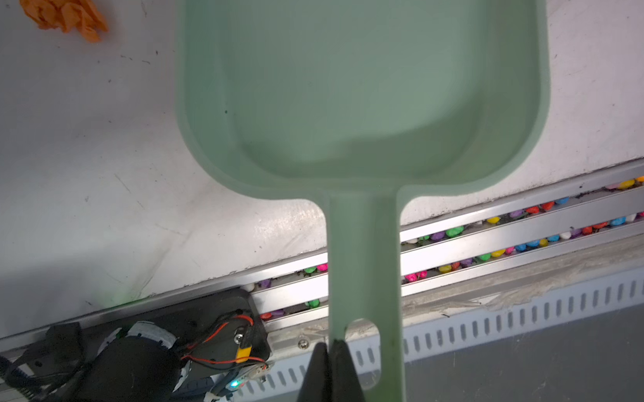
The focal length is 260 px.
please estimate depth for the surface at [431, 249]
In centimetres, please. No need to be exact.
Approximately 21 cm.

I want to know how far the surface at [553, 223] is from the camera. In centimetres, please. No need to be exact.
21 cm, roughly.

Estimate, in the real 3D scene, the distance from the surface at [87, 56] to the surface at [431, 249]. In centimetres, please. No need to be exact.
They're about 27 cm apart.

